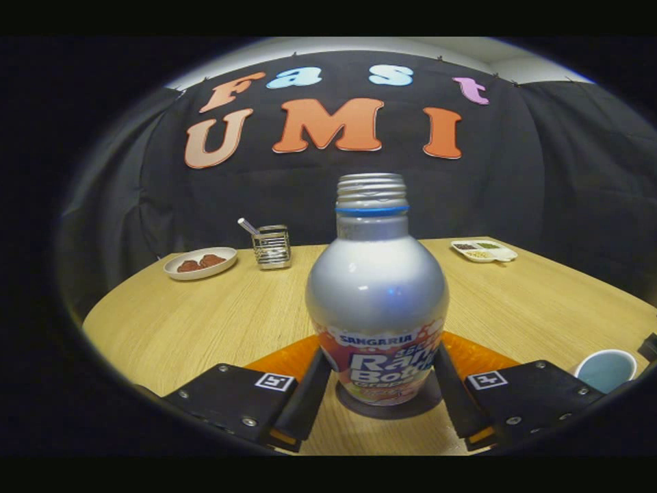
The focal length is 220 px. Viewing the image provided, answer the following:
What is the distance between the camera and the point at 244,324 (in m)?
0.25

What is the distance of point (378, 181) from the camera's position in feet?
0.27

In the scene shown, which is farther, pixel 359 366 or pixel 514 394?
pixel 359 366

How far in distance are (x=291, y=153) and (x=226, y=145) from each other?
228 millimetres

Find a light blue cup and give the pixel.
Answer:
(606, 370)

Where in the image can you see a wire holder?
(271,246)

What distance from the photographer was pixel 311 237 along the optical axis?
65.9cm

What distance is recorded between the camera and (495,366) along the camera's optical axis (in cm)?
6.5

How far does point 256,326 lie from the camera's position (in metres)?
0.24

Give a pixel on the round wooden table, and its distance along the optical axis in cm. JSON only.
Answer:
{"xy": [205, 321], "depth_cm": 25.1}

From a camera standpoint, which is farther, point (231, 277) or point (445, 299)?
point (231, 277)

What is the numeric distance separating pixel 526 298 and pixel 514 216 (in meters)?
0.50

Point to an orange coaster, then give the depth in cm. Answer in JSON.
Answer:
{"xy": [478, 358], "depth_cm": 7.5}

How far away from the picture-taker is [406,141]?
0.53m

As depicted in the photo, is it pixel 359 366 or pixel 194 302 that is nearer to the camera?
pixel 359 366

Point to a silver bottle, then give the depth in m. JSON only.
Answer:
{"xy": [376, 295], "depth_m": 0.076}

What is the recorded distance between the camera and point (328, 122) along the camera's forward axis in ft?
1.77

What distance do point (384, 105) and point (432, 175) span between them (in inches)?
11.00

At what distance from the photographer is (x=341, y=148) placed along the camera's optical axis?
1.832 ft

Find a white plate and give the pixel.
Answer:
[199, 263]

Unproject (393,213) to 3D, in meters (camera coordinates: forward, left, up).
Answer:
(0.082, -0.025, 0.015)

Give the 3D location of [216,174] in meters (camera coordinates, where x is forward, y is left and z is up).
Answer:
(0.623, 0.370, 0.259)

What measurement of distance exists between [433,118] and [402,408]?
2.339 feet
